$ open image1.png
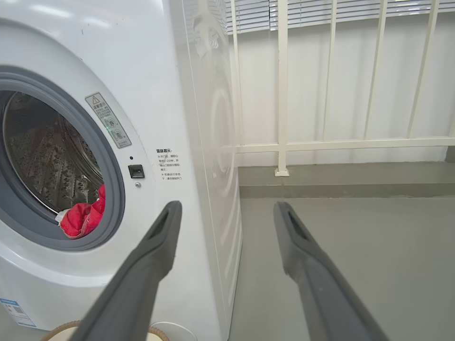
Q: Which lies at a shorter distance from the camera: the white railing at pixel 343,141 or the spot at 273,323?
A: the spot at 273,323
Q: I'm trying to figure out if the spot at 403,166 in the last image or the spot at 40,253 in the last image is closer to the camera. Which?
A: the spot at 40,253 in the last image
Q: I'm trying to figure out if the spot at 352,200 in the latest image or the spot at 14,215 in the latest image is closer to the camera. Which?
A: the spot at 14,215 in the latest image
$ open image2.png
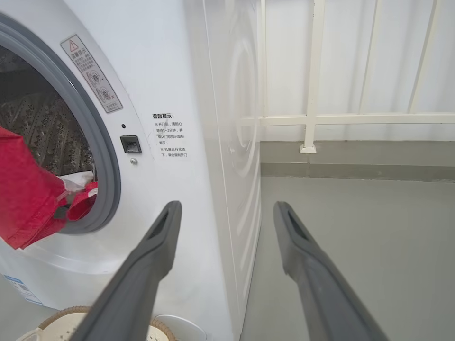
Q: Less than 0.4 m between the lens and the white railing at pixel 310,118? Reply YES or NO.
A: NO
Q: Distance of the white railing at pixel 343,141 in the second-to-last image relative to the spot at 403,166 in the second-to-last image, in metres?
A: around 0.34 m
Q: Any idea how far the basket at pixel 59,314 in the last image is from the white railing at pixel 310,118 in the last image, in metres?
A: around 1.01 m
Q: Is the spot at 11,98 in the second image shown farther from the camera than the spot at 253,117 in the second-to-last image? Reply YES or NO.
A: NO
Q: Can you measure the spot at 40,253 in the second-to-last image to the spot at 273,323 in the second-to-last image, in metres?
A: around 0.55 m
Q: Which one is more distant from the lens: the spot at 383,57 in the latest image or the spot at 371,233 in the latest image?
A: the spot at 383,57 in the latest image
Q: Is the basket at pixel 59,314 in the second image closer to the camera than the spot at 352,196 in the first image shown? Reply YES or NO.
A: YES
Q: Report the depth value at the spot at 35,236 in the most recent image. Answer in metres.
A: around 0.31 m
